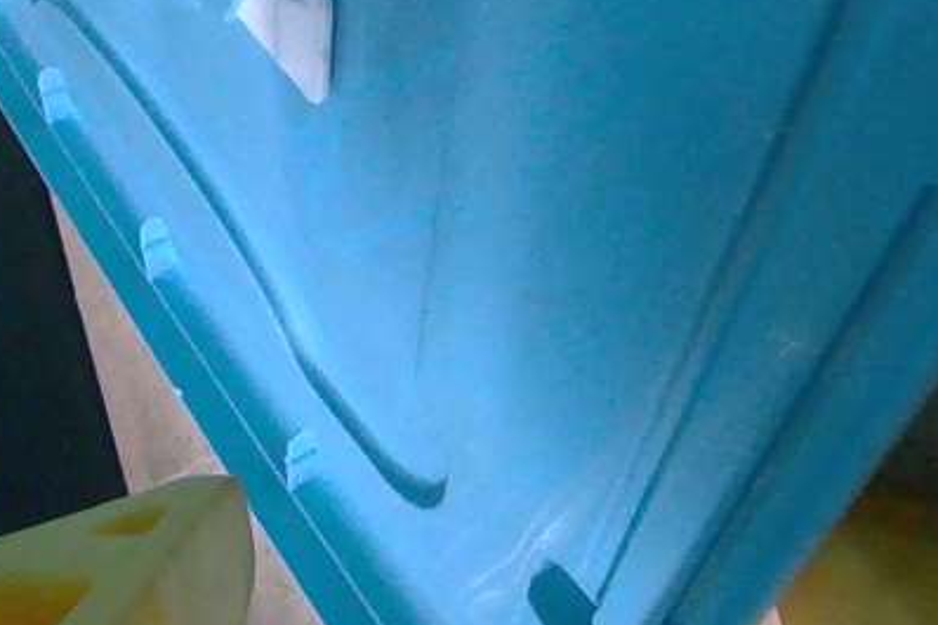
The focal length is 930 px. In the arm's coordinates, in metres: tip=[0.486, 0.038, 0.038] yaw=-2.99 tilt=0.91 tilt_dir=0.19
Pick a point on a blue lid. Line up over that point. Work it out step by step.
Blue lid: at (557, 41)
Where the gripper would land: (621, 454)
Offset right in the image ≈ -0.012 m
Offset up in the image ≈ 0.044 m
Image right, in the arm's axes = (cos(yaw), sin(yaw)) = (cos(-2.99), sin(-2.99)) = (-0.989, -0.151)
Image up, in the arm's axes = (-sin(yaw), cos(yaw)) = (0.151, -0.989)
Move = offset right × image right + offset up × image up = -0.012 × (-0.989, -0.151) + 0.044 × (0.151, -0.989) = (0.019, -0.042) m
New position = tip + move = (0.486, 0.038) + (0.019, -0.042) = (0.505, -0.004) m
Distance to move = √(0.019² + (-0.042)²) = 0.046 m
Lined up already (within 0.02 m)? 0.046 ≥ 0.02, so no
